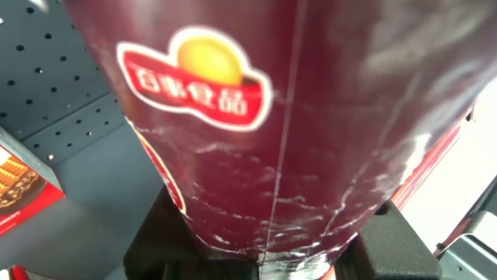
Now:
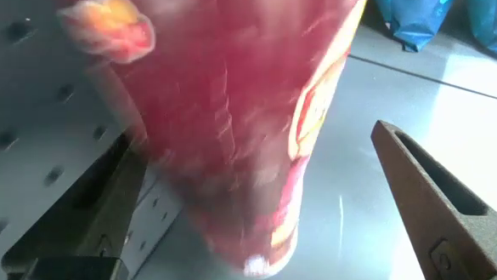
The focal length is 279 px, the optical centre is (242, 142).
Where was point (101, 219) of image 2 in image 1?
on the gripper
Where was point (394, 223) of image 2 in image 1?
hidden
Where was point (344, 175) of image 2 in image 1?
hidden
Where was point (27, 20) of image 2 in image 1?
out of view
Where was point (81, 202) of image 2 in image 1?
on the gripper
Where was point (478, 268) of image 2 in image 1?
on the gripper
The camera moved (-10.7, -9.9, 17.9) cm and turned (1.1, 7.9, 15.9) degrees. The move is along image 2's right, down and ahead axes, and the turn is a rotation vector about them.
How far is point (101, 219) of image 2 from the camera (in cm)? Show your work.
Same point in image 1: it moves with the camera, so can't triangulate
Depth ≈ 7.8 cm
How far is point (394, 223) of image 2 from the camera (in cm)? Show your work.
Same point in image 1: hidden, so can't triangulate
Depth ≈ 21.0 cm
